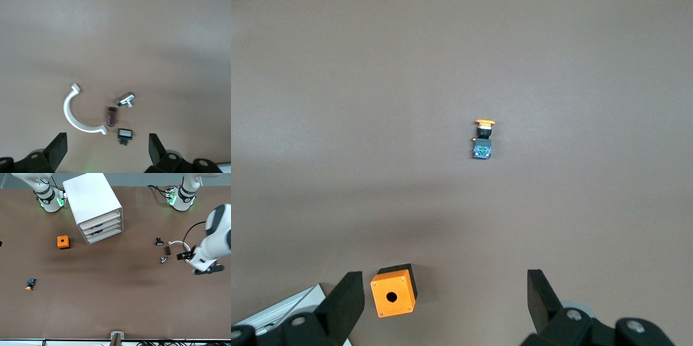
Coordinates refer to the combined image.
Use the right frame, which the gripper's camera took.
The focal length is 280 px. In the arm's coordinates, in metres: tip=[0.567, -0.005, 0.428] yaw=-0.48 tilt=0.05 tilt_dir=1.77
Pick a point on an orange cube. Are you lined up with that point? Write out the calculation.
Orange cube: pixel (392, 290)
Going straight down, the gripper lands at: (462, 186)
Gap right in the image ≈ -0.142 m
Gap up in the image ≈ -0.201 m
Image right, in the arm's axes = (cos(yaw), sin(yaw)) = (cos(-0.48), sin(-0.48)) = (0.887, -0.462)
Image up, in the arm's axes = (-sin(yaw), cos(yaw)) = (0.462, 0.887)
Move = gap right · image right + gap up · image up = -0.142 · (0.887, -0.462) + (-0.201) · (0.462, 0.887) = (-0.219, -0.113) m
Target = tip + move = (0.567, -0.005) + (-0.219, -0.113) = (0.348, -0.118) m
Distance to move = √((-0.219)² + (-0.113)²) = 0.246 m
Lined up (within 0.02 m)? 0.246 ≥ 0.02, so no
